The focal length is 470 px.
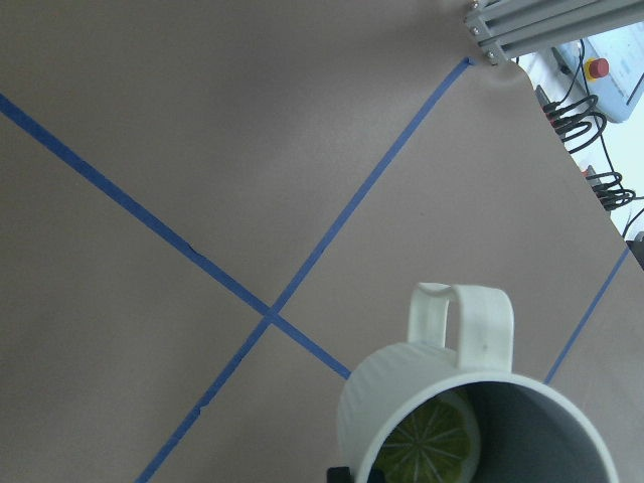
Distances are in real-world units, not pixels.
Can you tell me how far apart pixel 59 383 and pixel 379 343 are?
0.993ft

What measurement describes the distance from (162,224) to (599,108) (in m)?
0.71

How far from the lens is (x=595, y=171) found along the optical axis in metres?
0.79

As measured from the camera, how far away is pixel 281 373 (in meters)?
0.46

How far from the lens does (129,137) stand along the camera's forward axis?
1.222ft

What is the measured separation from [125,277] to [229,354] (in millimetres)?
117

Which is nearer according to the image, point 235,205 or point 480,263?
point 235,205

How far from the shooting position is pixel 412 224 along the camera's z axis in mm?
509

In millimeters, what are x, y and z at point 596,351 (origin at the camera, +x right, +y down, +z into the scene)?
(403, 158, 687)

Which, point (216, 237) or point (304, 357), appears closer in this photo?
point (216, 237)

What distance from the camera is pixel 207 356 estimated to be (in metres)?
0.42

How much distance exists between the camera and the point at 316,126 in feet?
1.46

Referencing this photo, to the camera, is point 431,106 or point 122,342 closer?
point 122,342

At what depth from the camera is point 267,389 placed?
17.78 inches

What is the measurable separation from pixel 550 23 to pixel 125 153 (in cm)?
40.5

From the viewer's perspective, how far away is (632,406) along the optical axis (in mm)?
749

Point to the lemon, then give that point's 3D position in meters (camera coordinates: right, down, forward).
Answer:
(431, 442), at (0.053, 0.097, 0.228)

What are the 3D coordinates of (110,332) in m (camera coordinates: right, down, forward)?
(-0.173, 0.072, 0.382)
